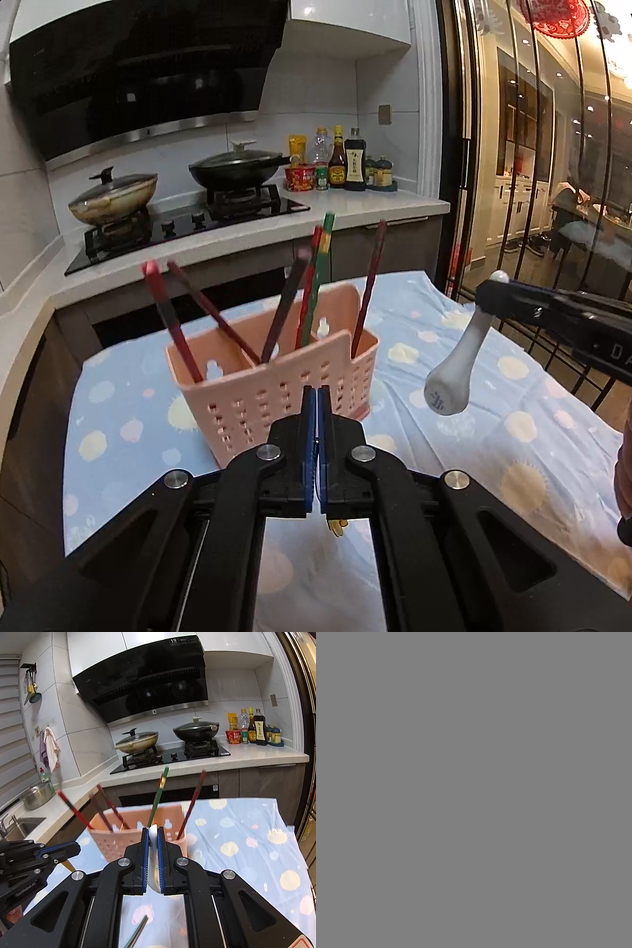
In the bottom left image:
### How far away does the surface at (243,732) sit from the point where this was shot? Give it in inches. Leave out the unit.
37.4

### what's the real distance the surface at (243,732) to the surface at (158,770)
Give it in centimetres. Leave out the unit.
74.3

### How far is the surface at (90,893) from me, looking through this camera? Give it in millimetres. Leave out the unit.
59

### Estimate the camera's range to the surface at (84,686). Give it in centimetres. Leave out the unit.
79.5

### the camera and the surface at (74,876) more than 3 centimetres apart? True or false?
true

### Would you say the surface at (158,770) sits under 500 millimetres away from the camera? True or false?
false

